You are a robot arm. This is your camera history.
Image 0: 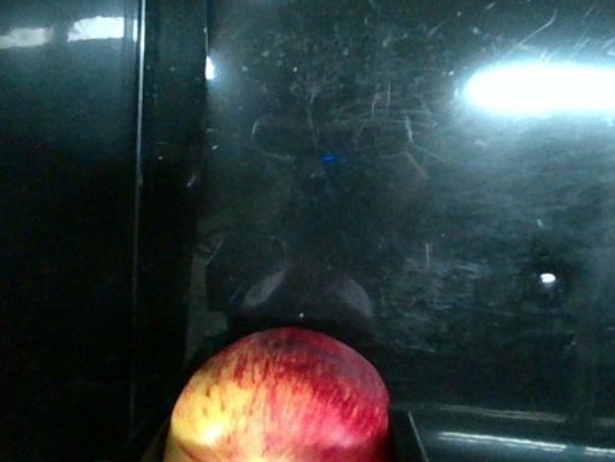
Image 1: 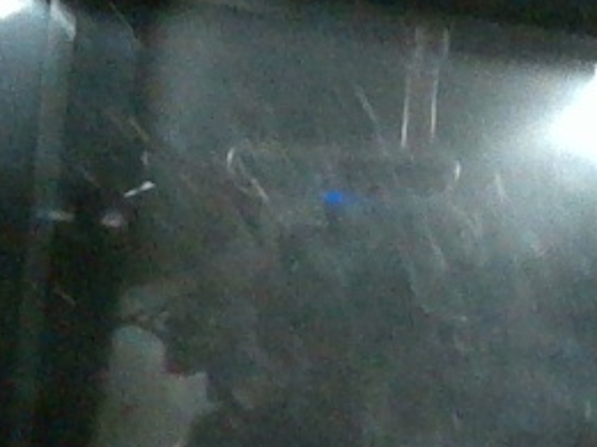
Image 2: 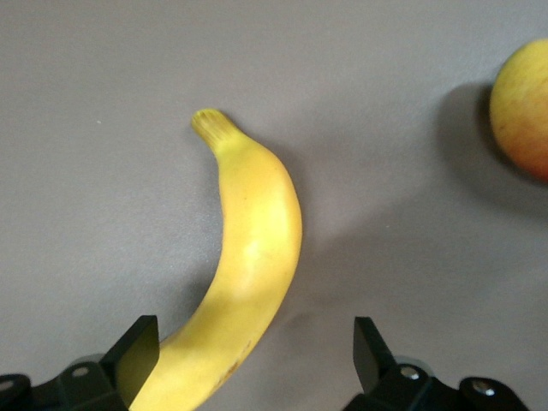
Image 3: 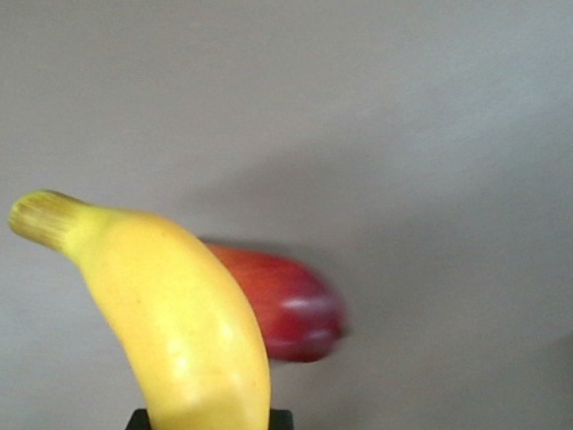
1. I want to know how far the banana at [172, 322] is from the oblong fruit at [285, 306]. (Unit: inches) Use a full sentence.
A straight line from the banana at [172, 322] to the oblong fruit at [285, 306] would be 6.8 inches long.
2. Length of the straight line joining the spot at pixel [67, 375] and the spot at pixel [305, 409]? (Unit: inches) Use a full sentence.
The straight-line distance between the spot at pixel [67, 375] and the spot at pixel [305, 409] is 6.6 inches.
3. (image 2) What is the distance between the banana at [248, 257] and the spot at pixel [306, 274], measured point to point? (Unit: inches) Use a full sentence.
A string stretched from the banana at [248, 257] to the spot at pixel [306, 274] would measure 1.9 inches.
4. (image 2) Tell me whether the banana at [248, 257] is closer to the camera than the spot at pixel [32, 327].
yes
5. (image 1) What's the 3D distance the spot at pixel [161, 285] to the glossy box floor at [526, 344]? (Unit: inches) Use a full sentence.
The Euclidean distance from the spot at pixel [161, 285] to the glossy box floor at [526, 344] measures 3.7 inches.
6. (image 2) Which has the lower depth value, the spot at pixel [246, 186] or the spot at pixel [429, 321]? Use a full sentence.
Of the spot at pixel [246, 186] and the spot at pixel [429, 321], the shallower in depth is the spot at pixel [246, 186].
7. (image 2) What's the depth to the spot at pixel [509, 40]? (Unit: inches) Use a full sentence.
In camera coordinates, the spot at pixel [509, 40] has a depth of 6.7 inches.
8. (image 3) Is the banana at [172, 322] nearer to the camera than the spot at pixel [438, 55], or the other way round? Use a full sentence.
In the depth comparison of the spot at pixel [438, 55] and the banana at [172, 322], the closer one is the banana at [172, 322].
